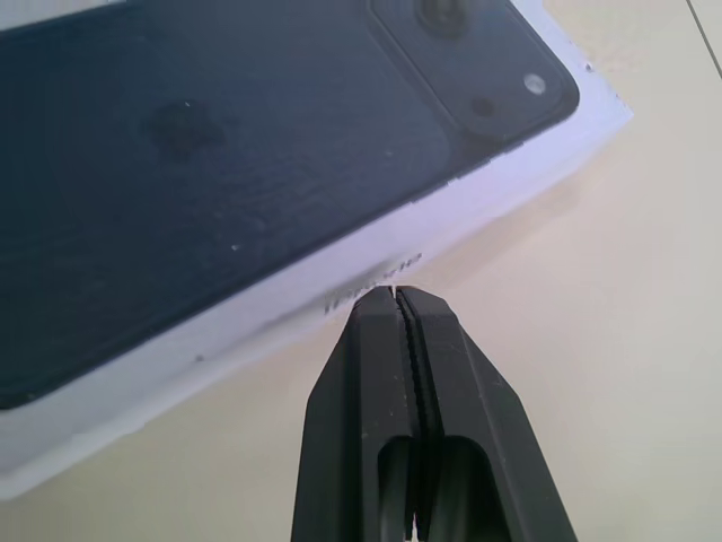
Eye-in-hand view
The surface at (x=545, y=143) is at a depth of 4.3in.
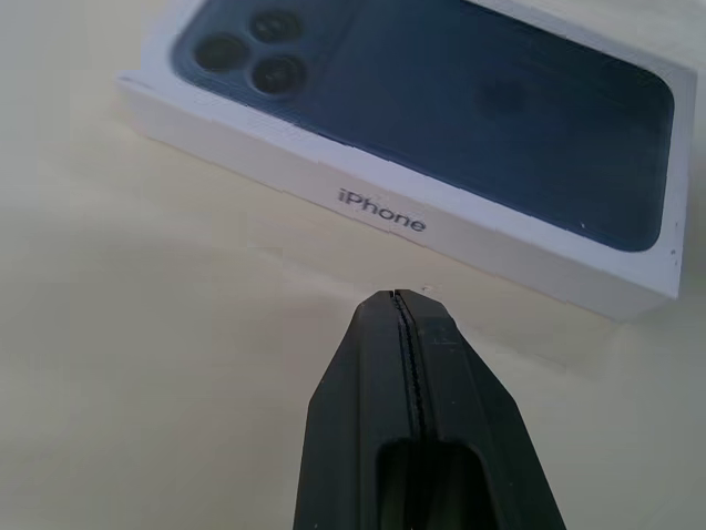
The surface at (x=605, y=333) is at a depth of 4.8in.
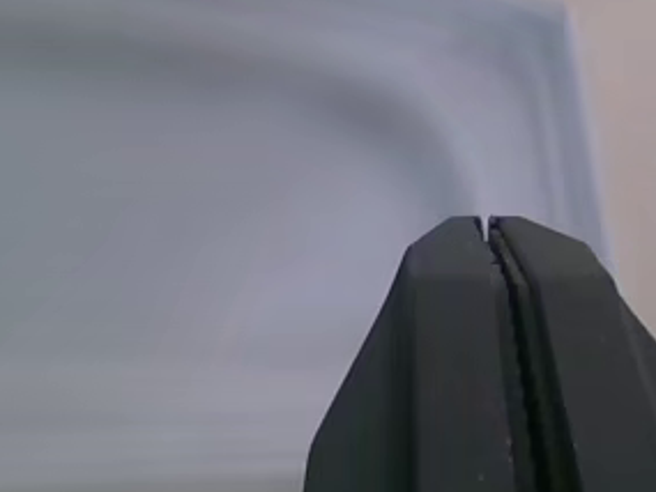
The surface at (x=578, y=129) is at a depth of 8.0in.
